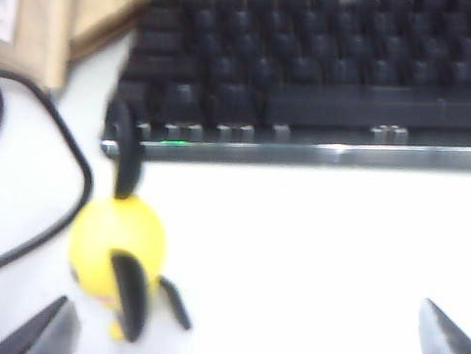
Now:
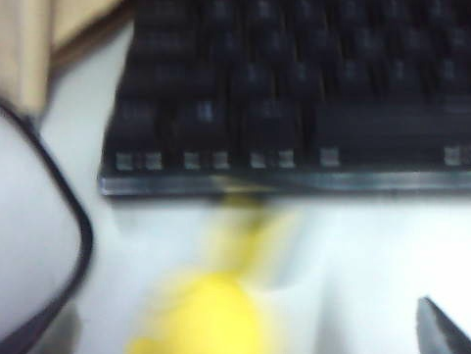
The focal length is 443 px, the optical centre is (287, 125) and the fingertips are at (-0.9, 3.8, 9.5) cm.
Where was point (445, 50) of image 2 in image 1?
[382, 53]
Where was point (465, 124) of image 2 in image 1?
[387, 108]
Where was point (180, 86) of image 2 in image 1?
[168, 73]
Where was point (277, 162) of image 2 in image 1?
[241, 135]
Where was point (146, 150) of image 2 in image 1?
[137, 120]
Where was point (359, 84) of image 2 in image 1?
[309, 76]
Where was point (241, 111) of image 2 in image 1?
[213, 92]
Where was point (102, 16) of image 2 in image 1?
[113, 19]
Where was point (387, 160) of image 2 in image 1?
[327, 135]
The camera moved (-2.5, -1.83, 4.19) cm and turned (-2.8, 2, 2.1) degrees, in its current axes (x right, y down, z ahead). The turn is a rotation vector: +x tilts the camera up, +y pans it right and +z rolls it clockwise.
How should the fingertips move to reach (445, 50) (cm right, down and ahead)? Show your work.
Match in image 1: (382, 53)
Lens distortion: small
With the camera's turn undone = (382, 53) rotated by (2.8, -2, -2.1) degrees = (364, 28)
Shift in x = 364 - 445 = -81 px
Pixels from centre = 364 - 287 = 77 px
Depth = (focal length * move right - pixels from centre * move ahead) / shift = (443 * (-2.5) - 77 * 4.19) / (-81) = (-1107.5 - 322.63) / (-81) = -1430.13 / (-81) = 17.7 cm
Right of the camera = (x - centre x) * depth / focal length = (445 - 287) * 17.7 / 443 = 6.3 cm
Down from the camera = (y - centre y) * depth / focal length = (50 - 125) * 17.7 / 443 = -3.0 cm
From the fingertips = (right, down, depth) - fingertips = (6.3, -3.0, 17.7) - (-0.9, 3.8, 9.5) = (7.2, -6.8, 8.2) cm
Between the fingers? no
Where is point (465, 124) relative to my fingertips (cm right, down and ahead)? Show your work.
Match in image 1: (387, 108)
Lens distortion: small
With the camera's turn undone = (387, 108) rotated by (2.8, -2, -2.1) degrees = (370, 83)
Shift in x = 370 - 465 = -95 px
Pixels from centre = 370 - 287 = 83 px
Depth = (focal length * move right - pixels from centre * move ahead) / shift = (443 * (-2.5) - 83 * 4.19) / (-95) = (-1107.5 - 347.77) / (-95) = -1455.27 / (-95) = 15.3 cm
Right of the camera = (x - centre x) * depth / focal length = (465 - 287) * 15.3 / 443 = 6.1 cm
Down from the camera = (y - centre y) * depth / focal length = (124 - 125) * 15.3 / 443 = 0.0 cm
From the fingertips = (right, down, depth) - fingertips = (6.1, 0.0, 15.3) - (-0.9, 3.8, 9.5) = (7.0, -3.8, 5.8) cm
Between the fingers? no
